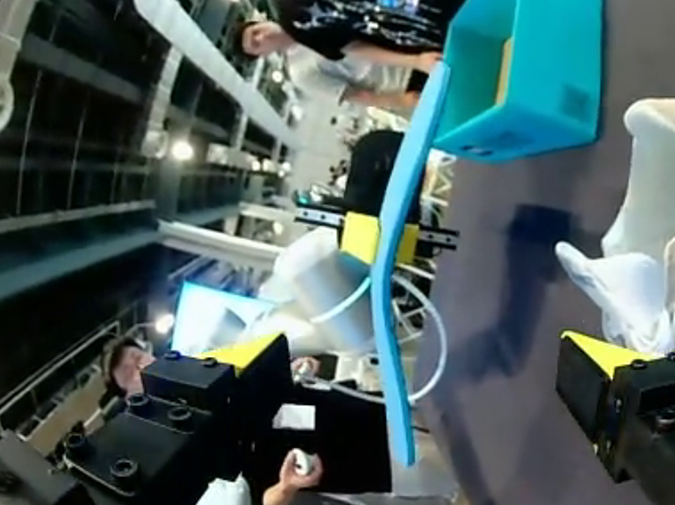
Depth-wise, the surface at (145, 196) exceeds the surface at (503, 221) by 546 cm.
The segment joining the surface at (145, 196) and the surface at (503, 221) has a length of 671 cm.
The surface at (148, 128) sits 555 cm from the camera.
